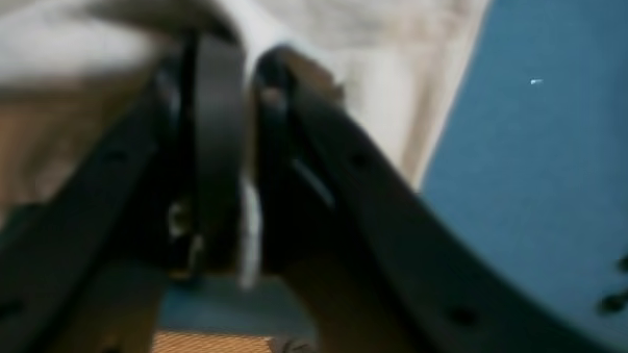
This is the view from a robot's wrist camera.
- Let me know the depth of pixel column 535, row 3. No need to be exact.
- Roughly 214mm from the viewpoint.
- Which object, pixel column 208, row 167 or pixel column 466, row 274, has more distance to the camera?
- Pixel column 208, row 167, by depth.
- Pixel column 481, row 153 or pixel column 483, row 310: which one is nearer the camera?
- The closer one is pixel column 483, row 310.
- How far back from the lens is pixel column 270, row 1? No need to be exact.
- Its depth is about 205mm.
